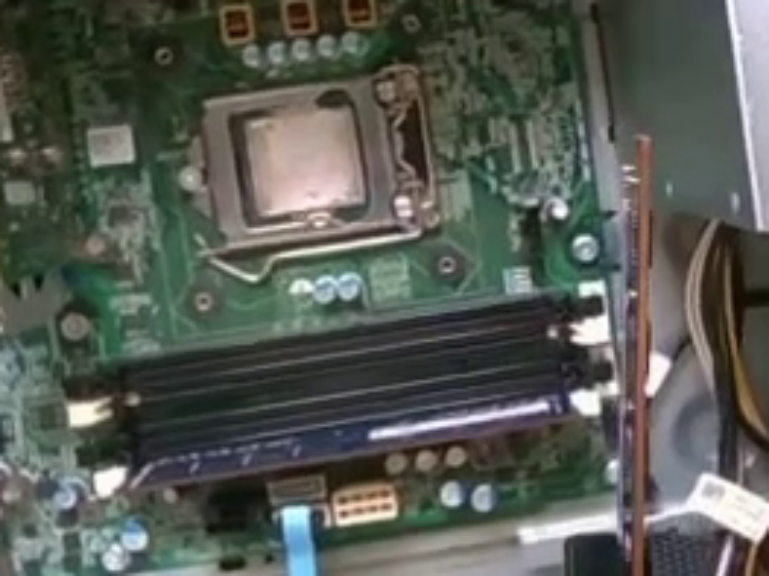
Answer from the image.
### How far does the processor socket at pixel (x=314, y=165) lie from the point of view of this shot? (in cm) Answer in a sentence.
In this image, the depth of the processor socket at pixel (x=314, y=165) is roughly 34.9 centimeters.

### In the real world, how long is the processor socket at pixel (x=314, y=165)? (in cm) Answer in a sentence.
Lengthwise, the processor socket at pixel (x=314, y=165) comes in at around 6.7 centimeters.

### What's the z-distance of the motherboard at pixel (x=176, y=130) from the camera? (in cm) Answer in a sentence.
Seen from the camera, the motherboard at pixel (x=176, y=130) lies at a depth of 35.0 centimeters.

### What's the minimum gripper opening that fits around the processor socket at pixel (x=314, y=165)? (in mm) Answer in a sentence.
The estimated width of the processor socket at pixel (x=314, y=165) is 47 millimeters.

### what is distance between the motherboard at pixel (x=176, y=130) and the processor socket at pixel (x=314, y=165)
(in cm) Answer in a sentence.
Measured in 3D, the distance from the motherboard at pixel (x=176, y=130) to the processor socket at pixel (x=314, y=165) is 4.3 centimeters.

